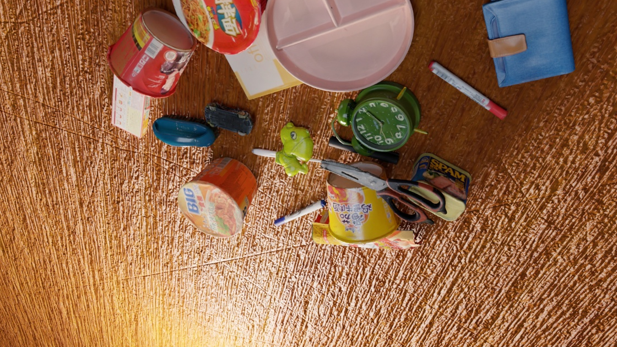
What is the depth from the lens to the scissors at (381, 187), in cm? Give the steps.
Opposite edges: (314, 161), (442, 194)
Real size parallel to the image plane ≈ 22.4 cm
Size in the image = √((442 − 314)² + (194 − 161)²) = 132 px
Focal length ≈ 510 px
Depth = focal length × real size ÷ size in the image = 510 × 22.4 ÷ 132 = 86.5 cm
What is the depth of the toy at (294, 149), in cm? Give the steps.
Opposite edges: (290, 121), (290, 176)
Real size parallel to the image plane ≈ 10.6 cm
Size in the image = 176 − 121 = 55 px
Depth = focal length × real size ÷ size in the image = 510 × 10.6 ÷ 55 = 98.3 cm
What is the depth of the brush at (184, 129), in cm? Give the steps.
Opposite edges: (152, 127), (216, 138)
Real size parallel to the image plane ≈ 13.3 cm
Size in the image = √((216 − 152)² + (138 − 127)²) = 65 px
Depth = focal length × real size ÷ size in the image = 510 × 13.3 ÷ 65 = 104.4 cm
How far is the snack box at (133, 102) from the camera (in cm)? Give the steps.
Opposite edges: (114, 75), (139, 137)
Real size parallel to the image plane ≈ 14.4 cm
Size in the image = √((139 − 114)² + (137 − 75)²) = 67 px
Depth = focal length × real size ÷ size in the image = 510 × 14.4 ÷ 67 = 109.6 cm
